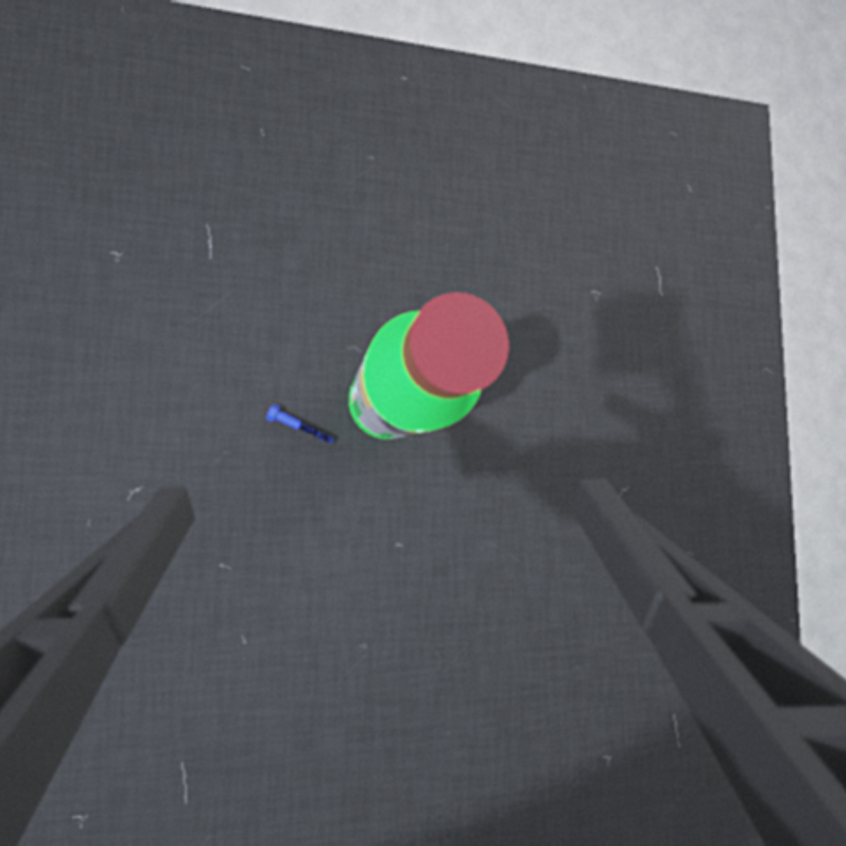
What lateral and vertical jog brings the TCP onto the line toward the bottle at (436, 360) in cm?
Right 1.5 centimetres, up 1.3 centimetres.
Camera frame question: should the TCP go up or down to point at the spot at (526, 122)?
Up.
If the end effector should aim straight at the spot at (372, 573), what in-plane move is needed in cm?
Left 0.7 centimetres, down 13.7 centimetres.
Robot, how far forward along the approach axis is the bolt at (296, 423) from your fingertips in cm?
14.1 centimetres.
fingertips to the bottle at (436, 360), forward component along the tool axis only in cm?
4.7 centimetres.
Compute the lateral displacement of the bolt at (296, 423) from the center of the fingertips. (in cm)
Left 4.8 centimetres.
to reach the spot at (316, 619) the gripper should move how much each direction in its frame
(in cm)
Left 3.8 centimetres, down 15.4 centimetres, forward 8.9 centimetres.
